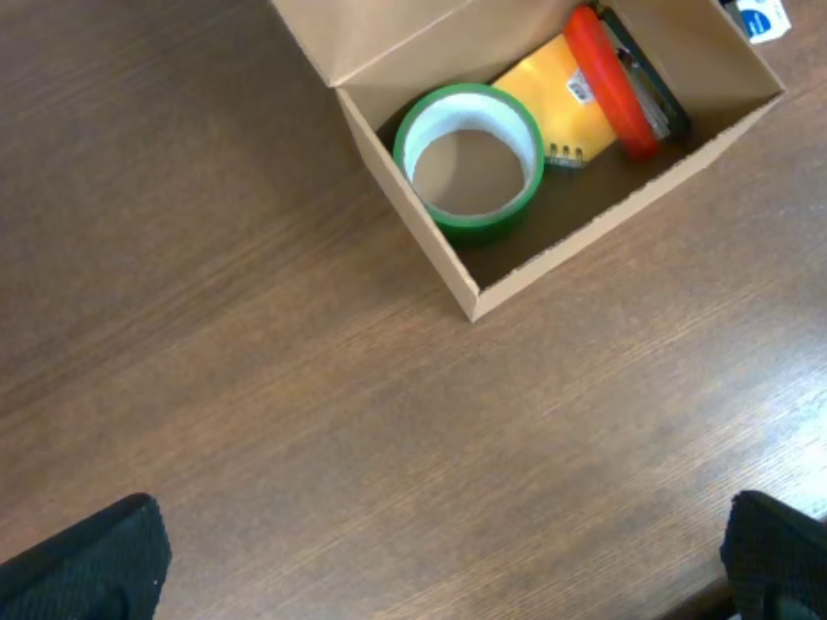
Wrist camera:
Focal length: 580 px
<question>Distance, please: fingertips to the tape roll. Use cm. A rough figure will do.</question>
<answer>31 cm</answer>
